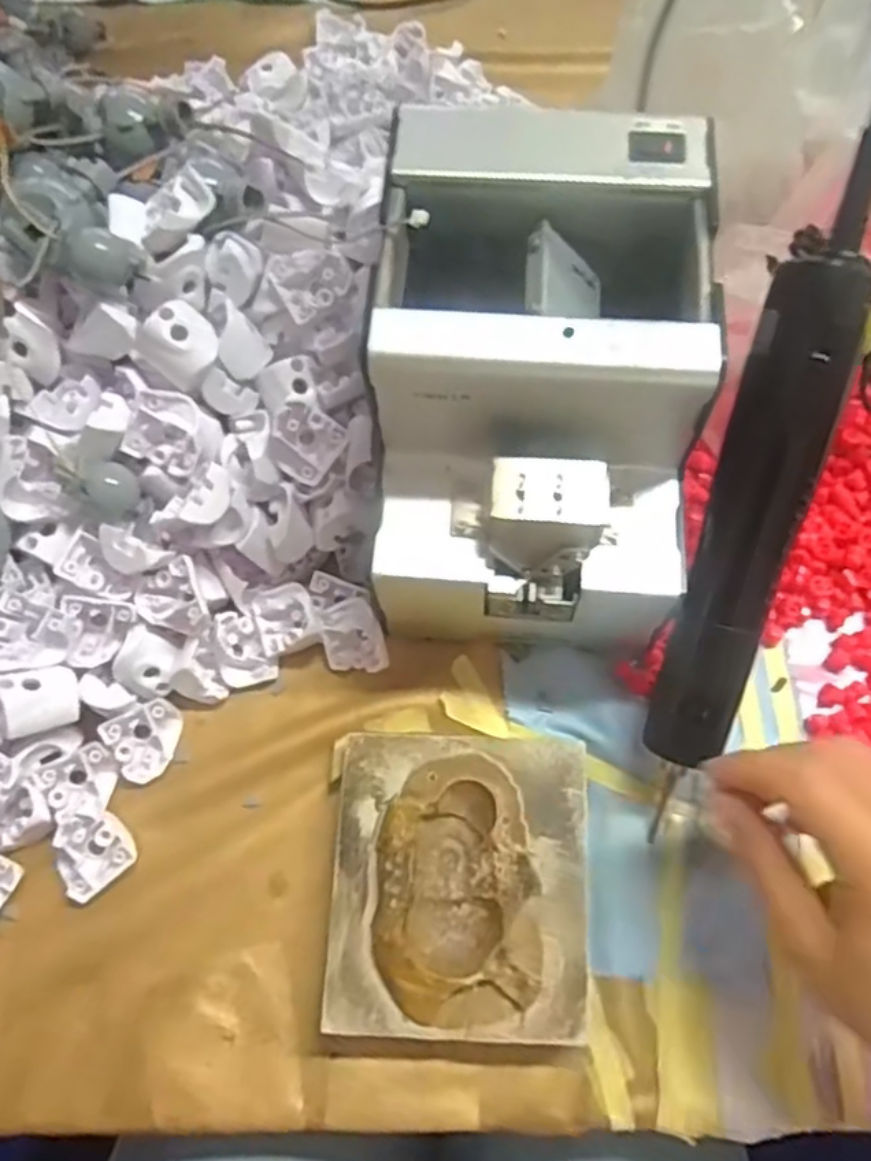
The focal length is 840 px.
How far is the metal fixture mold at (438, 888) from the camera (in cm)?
34.5
